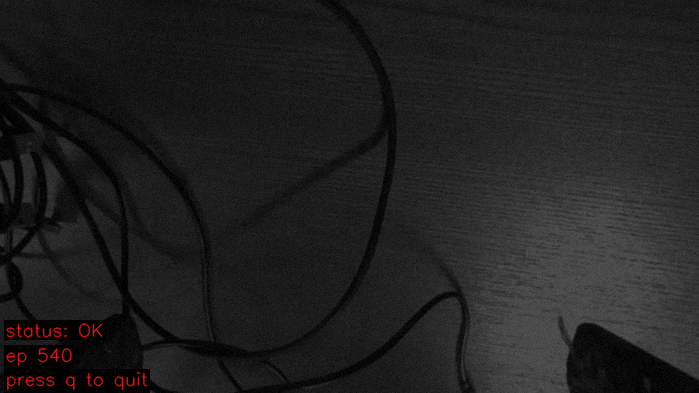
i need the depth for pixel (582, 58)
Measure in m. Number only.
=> 0.19
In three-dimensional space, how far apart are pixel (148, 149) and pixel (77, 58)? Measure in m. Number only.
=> 0.05
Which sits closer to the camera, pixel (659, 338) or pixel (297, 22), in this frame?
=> pixel (297, 22)
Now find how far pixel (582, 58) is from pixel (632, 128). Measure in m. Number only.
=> 0.04
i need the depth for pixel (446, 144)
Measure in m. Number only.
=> 0.21
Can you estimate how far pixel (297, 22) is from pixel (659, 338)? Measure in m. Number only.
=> 0.25
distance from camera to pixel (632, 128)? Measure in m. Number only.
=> 0.20
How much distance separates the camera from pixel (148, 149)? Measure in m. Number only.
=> 0.24
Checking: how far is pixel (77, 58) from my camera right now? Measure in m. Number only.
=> 0.22
